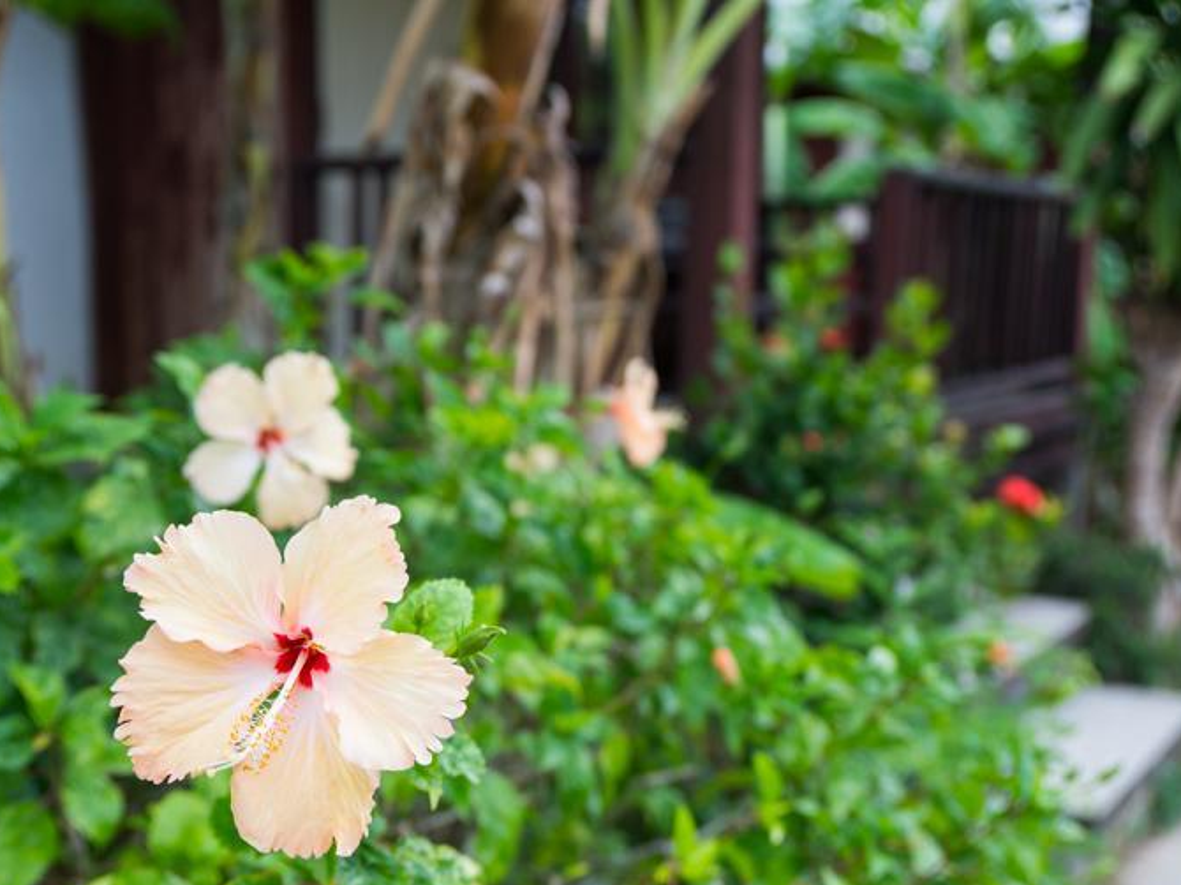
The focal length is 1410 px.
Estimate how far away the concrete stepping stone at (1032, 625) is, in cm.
431.6
